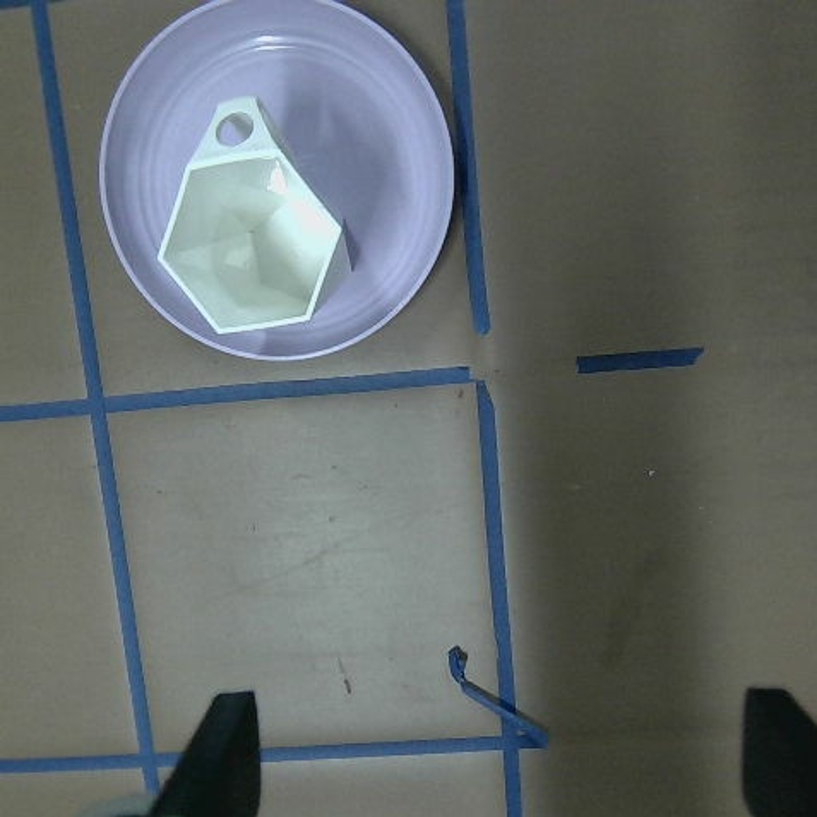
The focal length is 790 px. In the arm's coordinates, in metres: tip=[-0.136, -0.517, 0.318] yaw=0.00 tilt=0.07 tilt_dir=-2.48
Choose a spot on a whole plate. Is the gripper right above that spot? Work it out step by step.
Whole plate: pixel (406, 172)
Where the gripper would land: (494, 429)
Offset right in the image ≈ -0.050 m
Offset up in the image ≈ 0.150 m
Image right, in the arm's axes = (cos(yaw), sin(yaw)) = (cos(0.00), sin(0.00)) = (1.000, 0.000)
Image up, in the arm's axes = (-sin(yaw), cos(yaw)) = (0.000, 1.000)
Move = offset right · image right + offset up · image up = -0.050 · (1.000, 0.000) + 0.150 · (0.000, 1.000) = (-0.050, 0.150) m
Goal = tip + move = (-0.136, -0.517) + (-0.050, 0.150) = (-0.186, -0.367) m
Length of the move = √((-0.050)² + 0.150²) = 0.158 m
Lined up (within 0.02 m)? 0.158 ≥ 0.02, so no
